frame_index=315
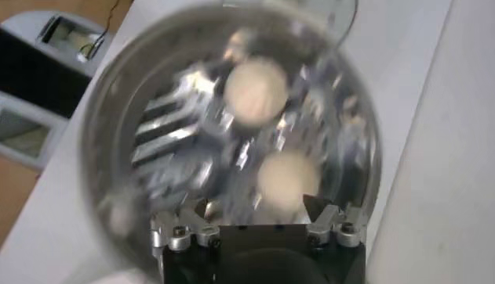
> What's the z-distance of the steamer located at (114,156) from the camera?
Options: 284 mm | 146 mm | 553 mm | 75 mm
284 mm
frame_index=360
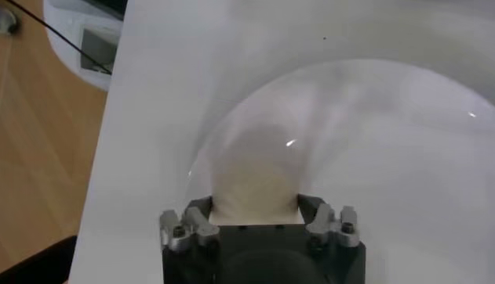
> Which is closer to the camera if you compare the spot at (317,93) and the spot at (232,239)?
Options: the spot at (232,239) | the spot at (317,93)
the spot at (232,239)
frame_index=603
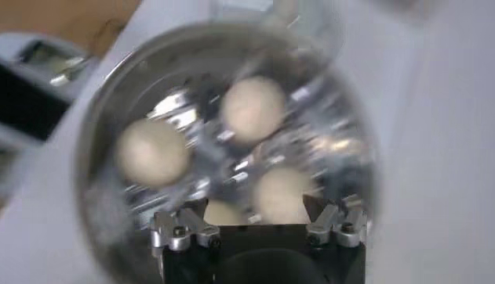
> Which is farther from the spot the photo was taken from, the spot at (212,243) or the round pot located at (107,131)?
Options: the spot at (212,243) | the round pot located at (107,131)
the round pot located at (107,131)
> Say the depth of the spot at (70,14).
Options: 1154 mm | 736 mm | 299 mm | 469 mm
1154 mm
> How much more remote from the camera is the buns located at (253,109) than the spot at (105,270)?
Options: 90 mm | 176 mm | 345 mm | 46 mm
90 mm
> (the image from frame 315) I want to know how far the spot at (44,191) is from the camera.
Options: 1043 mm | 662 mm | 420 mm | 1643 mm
420 mm
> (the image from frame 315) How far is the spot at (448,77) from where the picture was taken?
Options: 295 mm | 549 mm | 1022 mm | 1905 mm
549 mm
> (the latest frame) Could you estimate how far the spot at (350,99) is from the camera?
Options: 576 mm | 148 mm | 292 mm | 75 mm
292 mm
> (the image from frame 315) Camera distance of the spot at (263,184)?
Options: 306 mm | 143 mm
306 mm
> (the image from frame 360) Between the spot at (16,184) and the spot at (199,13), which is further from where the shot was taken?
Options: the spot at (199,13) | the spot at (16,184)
the spot at (16,184)
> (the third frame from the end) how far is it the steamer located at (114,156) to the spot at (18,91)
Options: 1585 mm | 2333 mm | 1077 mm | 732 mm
732 mm
